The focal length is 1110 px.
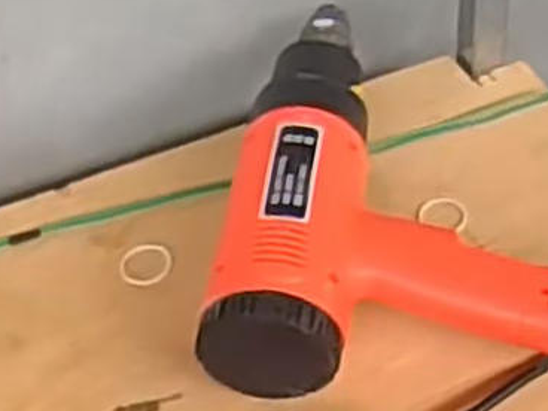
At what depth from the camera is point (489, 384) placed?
1.849 feet

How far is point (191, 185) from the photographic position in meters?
0.700

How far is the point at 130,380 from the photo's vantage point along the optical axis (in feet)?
1.954

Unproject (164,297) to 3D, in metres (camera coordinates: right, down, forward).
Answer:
(-0.060, 0.051, 0.633)

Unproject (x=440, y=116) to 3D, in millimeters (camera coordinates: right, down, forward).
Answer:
(109, -58, 723)

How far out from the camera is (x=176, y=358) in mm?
602

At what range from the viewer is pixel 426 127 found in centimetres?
71.7

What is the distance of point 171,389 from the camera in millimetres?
589

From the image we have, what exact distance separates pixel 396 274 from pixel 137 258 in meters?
0.162

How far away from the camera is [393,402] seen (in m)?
0.561

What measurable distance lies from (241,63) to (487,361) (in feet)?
0.966

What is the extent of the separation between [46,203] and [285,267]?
0.686 feet

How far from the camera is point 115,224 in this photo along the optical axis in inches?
26.39

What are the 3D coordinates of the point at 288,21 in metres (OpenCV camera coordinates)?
(0.011, -0.124, 0.764)

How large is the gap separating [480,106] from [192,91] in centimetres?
19.4

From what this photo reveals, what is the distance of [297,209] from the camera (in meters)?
0.569
